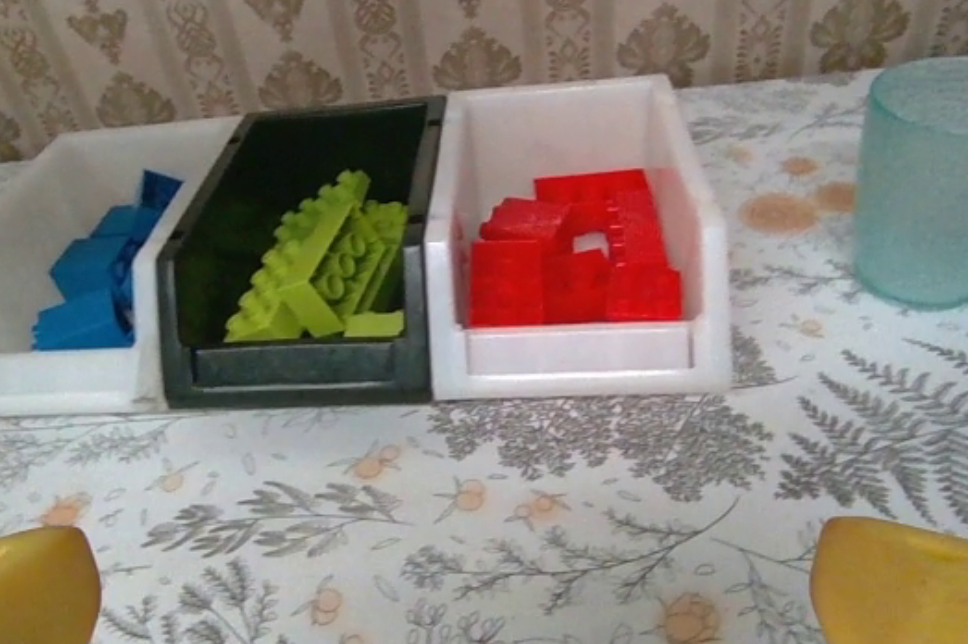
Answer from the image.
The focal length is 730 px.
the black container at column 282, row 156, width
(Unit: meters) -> 0.119 m
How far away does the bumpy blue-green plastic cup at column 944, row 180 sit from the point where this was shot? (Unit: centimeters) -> 28.7 cm
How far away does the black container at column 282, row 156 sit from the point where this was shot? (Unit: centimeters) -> 42.8 cm
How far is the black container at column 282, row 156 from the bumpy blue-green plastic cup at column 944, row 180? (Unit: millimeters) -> 331 mm
